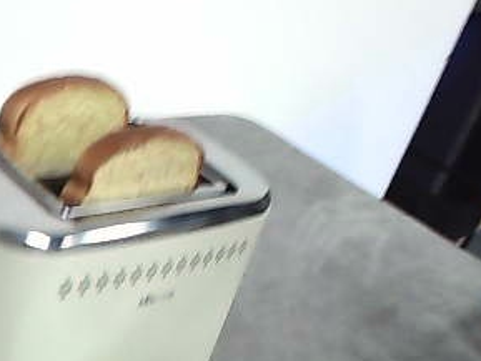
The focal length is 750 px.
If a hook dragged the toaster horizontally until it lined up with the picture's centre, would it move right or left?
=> Right.
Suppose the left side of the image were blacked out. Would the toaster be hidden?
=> Yes.
